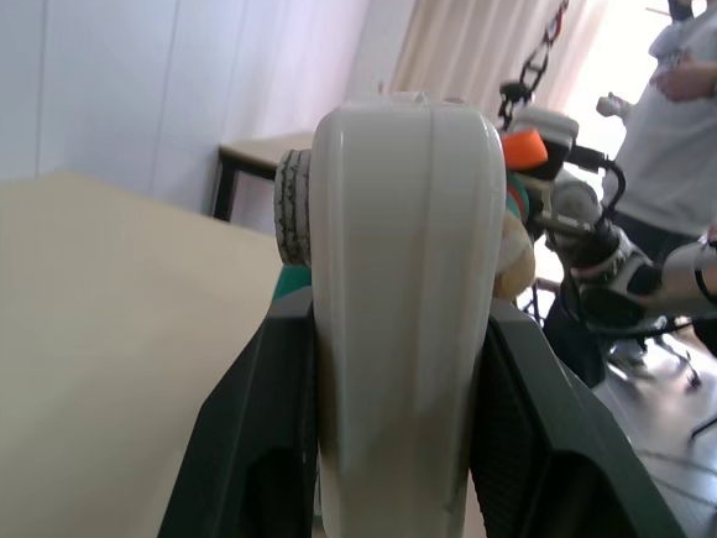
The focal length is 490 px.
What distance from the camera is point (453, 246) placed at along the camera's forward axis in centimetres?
6.9

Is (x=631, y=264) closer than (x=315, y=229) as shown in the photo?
No

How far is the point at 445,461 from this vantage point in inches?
3.05

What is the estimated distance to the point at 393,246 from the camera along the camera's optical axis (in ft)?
0.23

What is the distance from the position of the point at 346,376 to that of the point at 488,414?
0.86 inches

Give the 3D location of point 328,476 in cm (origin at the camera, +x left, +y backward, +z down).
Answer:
(0.5, -8.2, 3.5)

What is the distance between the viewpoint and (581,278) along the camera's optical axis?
45.6cm

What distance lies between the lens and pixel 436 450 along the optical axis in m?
0.08

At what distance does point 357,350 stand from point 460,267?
1.9cm

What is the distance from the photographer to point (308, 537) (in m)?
0.07

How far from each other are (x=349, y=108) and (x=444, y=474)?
0.06 metres

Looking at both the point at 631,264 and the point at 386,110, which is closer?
the point at 386,110

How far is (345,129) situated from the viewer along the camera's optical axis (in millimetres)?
70

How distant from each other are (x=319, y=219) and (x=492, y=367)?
0.03 metres

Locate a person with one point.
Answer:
[697, 108]

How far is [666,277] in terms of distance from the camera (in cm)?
43.4

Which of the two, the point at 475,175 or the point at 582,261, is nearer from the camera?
the point at 475,175

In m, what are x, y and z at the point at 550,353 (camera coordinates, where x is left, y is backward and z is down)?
(-0.028, -0.070, 0.012)
